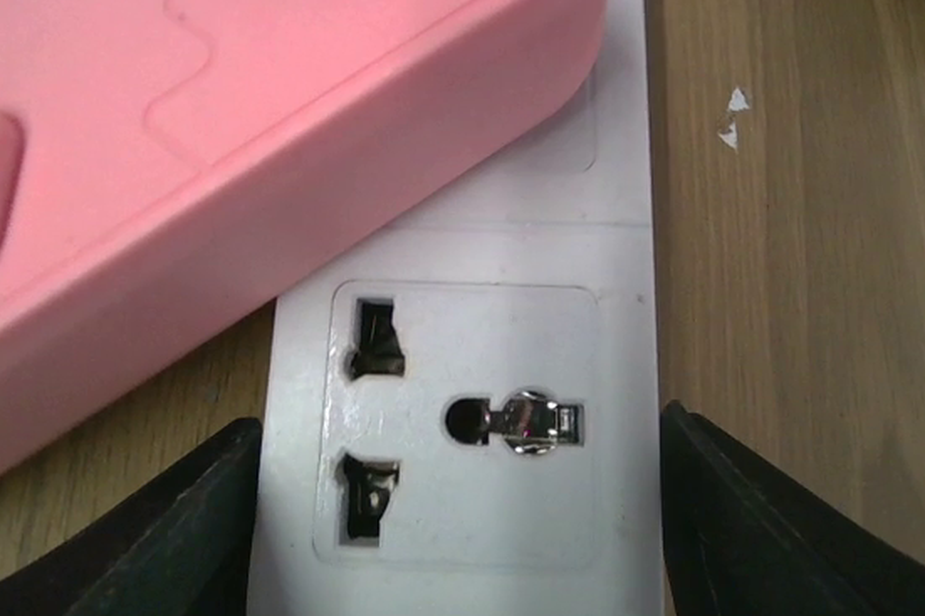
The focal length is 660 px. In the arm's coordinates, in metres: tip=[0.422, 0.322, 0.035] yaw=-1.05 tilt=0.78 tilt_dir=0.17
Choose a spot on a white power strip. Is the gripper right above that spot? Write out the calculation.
White power strip: at (460, 477)
Spot straight below the gripper: (469, 453)
Offset right in the picture ≈ -0.006 m
Offset up in the picture ≈ -0.001 m
Picture right, in the arm's axes = (cos(yaw), sin(yaw)) = (cos(-1.05), sin(-1.05)) = (0.498, -0.867)
Picture up, in the arm's axes = (-sin(yaw), cos(yaw)) = (0.867, 0.498)
Move = offset right × picture right + offset up × picture up = -0.006 × (0.498, -0.867) + (-0.001) × (0.867, 0.498) = (-0.004, 0.005) m
New position = tip + move = (0.422, 0.322) + (-0.004, 0.005) = (0.418, 0.327) m
Length of the move = √((-0.004)² + 0.005²) = 0.006 m
Lined up (within 0.02 m)? 0.006 < 0.02, so yes
